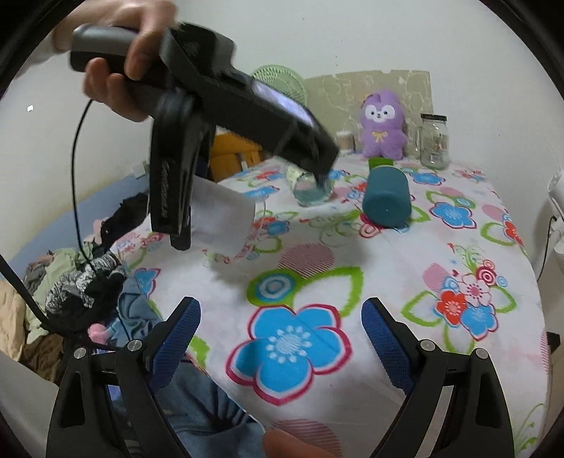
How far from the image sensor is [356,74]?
0.51 meters

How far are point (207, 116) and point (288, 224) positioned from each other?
22.4 cm

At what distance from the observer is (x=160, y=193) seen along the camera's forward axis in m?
0.10

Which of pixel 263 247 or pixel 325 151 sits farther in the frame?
pixel 263 247

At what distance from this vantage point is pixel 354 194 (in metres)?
0.35

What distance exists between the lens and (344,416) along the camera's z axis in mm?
93

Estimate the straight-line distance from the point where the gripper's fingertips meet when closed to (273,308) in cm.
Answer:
5.8

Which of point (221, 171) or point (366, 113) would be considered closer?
point (366, 113)

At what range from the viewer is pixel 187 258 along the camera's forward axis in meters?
0.28

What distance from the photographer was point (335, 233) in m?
0.26

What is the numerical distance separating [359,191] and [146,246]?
0.40 metres

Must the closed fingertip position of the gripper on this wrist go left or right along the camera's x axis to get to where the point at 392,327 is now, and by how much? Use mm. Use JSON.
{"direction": "right", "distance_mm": 48}

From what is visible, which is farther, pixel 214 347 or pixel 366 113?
pixel 366 113

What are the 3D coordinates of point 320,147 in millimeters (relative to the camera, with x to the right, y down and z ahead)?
(23, -54, 115)

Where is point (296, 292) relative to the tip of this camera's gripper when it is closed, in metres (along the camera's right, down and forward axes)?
(0.014, 0.011, 0.064)

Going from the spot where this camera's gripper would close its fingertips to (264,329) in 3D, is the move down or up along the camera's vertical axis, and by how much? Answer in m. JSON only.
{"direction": "down", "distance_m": 0.035}

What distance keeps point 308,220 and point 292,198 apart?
0.10m

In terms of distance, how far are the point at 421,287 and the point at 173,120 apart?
0.22 meters

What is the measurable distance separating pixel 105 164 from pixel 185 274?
136.9 cm

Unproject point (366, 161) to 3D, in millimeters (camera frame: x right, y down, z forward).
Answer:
(234, -215, 532)

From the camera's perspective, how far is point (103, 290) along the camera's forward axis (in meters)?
0.62

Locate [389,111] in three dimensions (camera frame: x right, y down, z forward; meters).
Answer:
(0.306, -0.362, 0.473)

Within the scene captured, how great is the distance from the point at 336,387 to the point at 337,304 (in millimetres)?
73

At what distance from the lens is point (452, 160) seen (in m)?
0.47

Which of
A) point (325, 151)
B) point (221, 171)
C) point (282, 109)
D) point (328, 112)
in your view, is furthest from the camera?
point (221, 171)

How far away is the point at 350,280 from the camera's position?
192 mm

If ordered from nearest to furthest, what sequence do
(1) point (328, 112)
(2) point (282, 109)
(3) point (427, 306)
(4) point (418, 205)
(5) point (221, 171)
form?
(2) point (282, 109) → (3) point (427, 306) → (4) point (418, 205) → (1) point (328, 112) → (5) point (221, 171)
